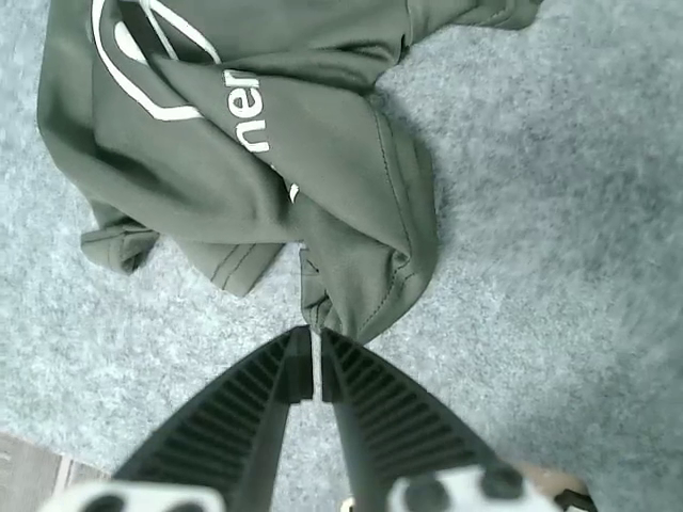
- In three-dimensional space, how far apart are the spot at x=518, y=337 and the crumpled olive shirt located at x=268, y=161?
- around 12.6 cm
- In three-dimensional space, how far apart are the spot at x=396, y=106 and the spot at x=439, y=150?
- around 2.5 cm
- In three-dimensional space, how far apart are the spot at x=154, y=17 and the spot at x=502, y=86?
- around 13.4 cm
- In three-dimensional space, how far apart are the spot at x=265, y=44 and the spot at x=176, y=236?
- around 7.9 cm
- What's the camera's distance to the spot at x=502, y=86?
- around 18.7 cm
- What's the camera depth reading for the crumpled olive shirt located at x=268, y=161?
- around 17.2 cm
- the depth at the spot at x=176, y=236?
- around 18.3 cm
